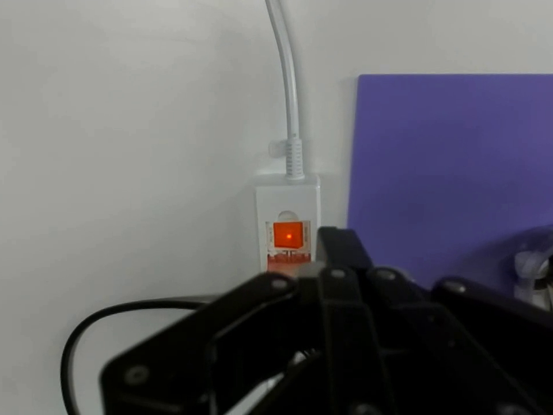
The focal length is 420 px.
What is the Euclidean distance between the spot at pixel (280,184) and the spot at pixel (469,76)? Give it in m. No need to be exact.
0.16 metres
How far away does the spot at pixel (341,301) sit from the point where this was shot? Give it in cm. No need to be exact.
11 centimetres
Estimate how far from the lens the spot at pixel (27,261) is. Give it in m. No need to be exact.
0.38 metres
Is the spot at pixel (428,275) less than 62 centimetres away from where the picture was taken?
Yep
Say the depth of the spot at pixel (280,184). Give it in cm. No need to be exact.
31 centimetres
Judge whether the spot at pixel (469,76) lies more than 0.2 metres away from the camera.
Yep
